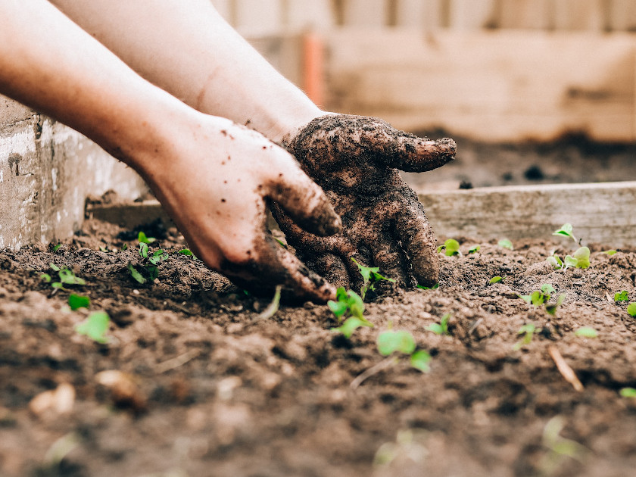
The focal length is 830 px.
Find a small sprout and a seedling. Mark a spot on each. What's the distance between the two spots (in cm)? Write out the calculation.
Small sprout: pixel (369, 278), depth ≈ 56.5 cm
Seedling: pixel (403, 347), depth ≈ 43.2 cm
Difference across the image ≈ 3.1 cm
Depth difference = 56.5 - 43.2 = 13.3 cm
Total distance = sqrt(difference across the image^2 + depth difference^2) = sqrt(3.1^2 + 13.3^2) = 13.7 cm
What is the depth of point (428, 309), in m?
0.507
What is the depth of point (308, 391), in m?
0.415
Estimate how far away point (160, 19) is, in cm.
61.5
